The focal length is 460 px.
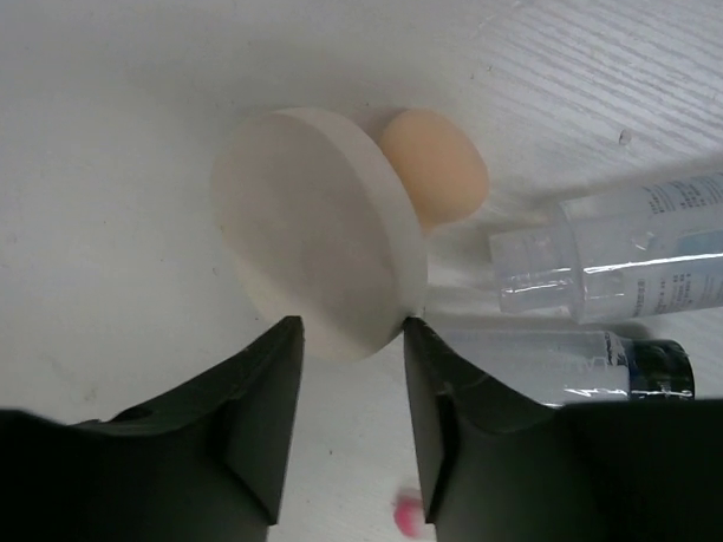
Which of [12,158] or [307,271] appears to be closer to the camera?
[307,271]

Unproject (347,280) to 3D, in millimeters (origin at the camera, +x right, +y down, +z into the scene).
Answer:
(-4, 3, 141)

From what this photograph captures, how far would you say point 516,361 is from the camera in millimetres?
158

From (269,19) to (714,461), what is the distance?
176mm

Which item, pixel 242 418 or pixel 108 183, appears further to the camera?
pixel 108 183

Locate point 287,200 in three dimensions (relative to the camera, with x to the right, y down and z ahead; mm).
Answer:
(-23, -22, 143)

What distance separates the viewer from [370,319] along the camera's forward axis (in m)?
0.14

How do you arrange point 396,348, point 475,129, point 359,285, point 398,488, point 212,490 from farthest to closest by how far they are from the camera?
point 398,488 → point 396,348 → point 475,129 → point 359,285 → point 212,490

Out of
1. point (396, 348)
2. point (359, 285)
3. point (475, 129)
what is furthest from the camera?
point (396, 348)

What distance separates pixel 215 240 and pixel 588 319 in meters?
0.14

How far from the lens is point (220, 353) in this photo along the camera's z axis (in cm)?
21.4

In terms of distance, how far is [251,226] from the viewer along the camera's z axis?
0.16 metres

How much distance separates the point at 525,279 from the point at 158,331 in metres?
0.17

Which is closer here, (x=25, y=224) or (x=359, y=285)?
(x=359, y=285)

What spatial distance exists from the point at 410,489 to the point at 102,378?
0.537ft

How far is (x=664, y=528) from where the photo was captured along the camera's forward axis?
0.03 meters

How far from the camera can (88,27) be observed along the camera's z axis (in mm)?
176

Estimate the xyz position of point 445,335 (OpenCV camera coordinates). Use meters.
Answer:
(0.032, 0.024, 0.173)

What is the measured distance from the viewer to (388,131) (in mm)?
145

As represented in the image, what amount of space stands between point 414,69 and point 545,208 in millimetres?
68

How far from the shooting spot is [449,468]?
0.216ft

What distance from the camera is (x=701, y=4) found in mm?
137

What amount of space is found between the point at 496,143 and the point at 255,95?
0.294 ft
